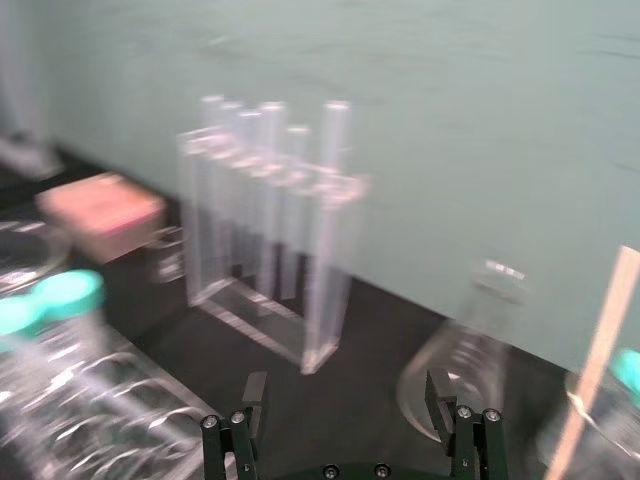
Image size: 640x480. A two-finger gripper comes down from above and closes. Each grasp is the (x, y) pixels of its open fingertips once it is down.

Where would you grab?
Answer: [[140, 262], [194, 256]]

